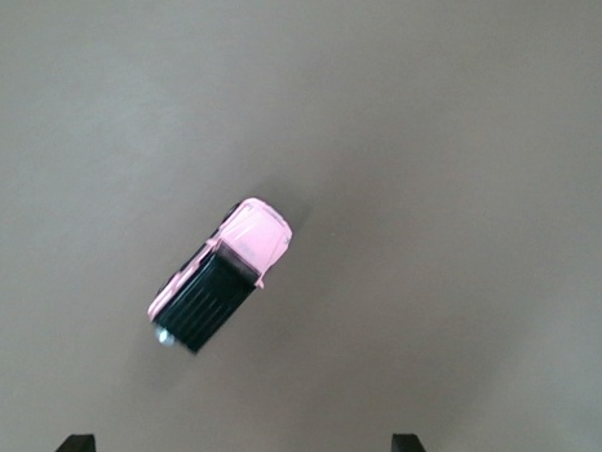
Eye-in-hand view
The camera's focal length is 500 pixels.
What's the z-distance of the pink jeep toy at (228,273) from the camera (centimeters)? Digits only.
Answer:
36.9
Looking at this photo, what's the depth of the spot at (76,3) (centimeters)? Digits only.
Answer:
35.3
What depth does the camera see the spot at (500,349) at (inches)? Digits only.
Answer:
17.9
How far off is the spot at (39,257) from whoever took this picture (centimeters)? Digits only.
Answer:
36.8
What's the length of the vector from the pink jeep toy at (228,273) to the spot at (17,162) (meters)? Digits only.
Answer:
0.174
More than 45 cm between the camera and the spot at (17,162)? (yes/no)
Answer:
no
